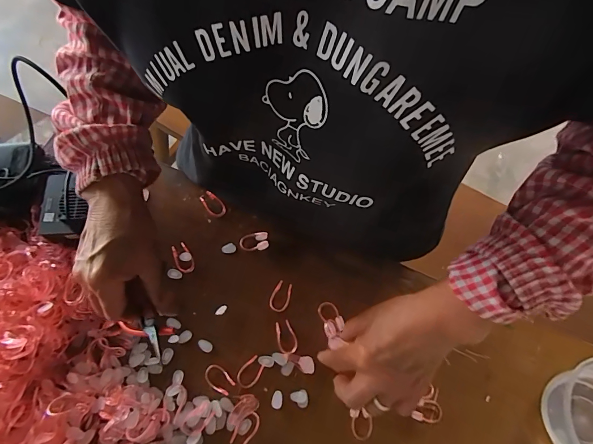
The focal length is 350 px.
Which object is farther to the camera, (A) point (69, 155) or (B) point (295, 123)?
(A) point (69, 155)

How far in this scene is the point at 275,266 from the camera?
0.425 m

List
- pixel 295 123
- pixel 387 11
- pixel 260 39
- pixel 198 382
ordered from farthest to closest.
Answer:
pixel 198 382 → pixel 295 123 → pixel 260 39 → pixel 387 11

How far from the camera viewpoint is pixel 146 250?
0.305 meters

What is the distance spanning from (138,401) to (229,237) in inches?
8.04

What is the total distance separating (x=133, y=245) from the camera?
296 millimetres

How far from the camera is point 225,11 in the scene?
0.527ft

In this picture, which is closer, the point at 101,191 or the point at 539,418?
the point at 101,191

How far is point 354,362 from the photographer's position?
0.321 meters

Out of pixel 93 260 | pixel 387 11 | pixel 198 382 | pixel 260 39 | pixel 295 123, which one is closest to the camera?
pixel 387 11

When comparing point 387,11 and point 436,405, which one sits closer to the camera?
point 387,11

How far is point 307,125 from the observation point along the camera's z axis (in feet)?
0.660

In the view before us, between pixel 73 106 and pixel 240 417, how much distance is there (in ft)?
1.126

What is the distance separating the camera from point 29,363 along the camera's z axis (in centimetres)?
34.0

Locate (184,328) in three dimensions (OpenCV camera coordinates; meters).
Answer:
(-0.130, 0.122, 0.395)

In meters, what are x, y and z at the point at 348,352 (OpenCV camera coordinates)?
(0.046, 0.120, 0.328)

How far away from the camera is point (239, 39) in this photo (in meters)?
0.170

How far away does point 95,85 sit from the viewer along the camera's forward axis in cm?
28.6

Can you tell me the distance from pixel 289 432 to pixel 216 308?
0.497 ft

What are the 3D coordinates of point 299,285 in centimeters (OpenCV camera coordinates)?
(0.1, 7.6, 41.8)

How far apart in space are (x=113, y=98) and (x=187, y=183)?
0.592 feet

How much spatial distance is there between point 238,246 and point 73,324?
207 mm

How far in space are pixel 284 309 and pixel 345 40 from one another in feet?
1.020
